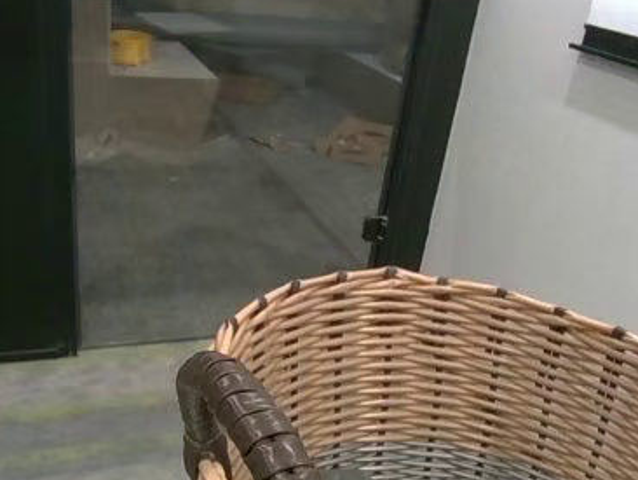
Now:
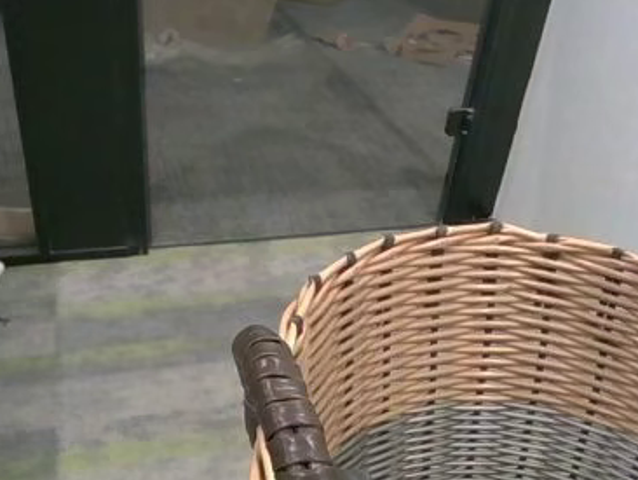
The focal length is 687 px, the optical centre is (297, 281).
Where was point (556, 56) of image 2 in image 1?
[459, 171]
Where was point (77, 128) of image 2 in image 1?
[9, 236]
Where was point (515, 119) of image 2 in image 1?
[426, 225]
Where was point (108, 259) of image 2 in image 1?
[37, 360]
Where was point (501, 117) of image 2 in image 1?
[413, 223]
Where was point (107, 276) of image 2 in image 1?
[35, 378]
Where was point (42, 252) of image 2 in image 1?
out of view
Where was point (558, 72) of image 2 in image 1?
[461, 185]
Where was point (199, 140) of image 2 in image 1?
[128, 246]
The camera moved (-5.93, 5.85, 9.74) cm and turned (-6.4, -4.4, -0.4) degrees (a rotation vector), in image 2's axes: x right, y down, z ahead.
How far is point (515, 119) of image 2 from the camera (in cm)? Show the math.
In image 1: (426, 225)
Lens distortion: small
Without the rotation = (426, 225) rotated by (6.4, 4.4, 0.4) degrees = (485, 146)
Parallax in x = 485 - 515 = -30 px
Pixels from centre = 485 - 297 = 188 px
Depth = (focal length * move right - pixels from centre * move ahead) / parallax = (687 * (-5.93) - 188 * 9.74) / (-30) = (-4073.91 - 1831.12) / (-30) = -5905.03 / (-30) = 196.8 cm
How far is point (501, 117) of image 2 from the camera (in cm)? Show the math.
In image 1: (413, 223)
Lens distortion: small
Without the rotation = (413, 223) rotated by (6.4, 4.4, 0.4) degrees = (471, 144)
Parallax in x = 471 - 501 = -30 px
Pixels from centre = 471 - 297 = 174 px
Depth = (focal length * move right - pixels from centre * move ahead) / parallax = (687 * (-5.93) - 174 * 9.74) / (-30) = (-4073.91 - 1694.76) / (-30) = -5768.67 / (-30) = 192.3 cm
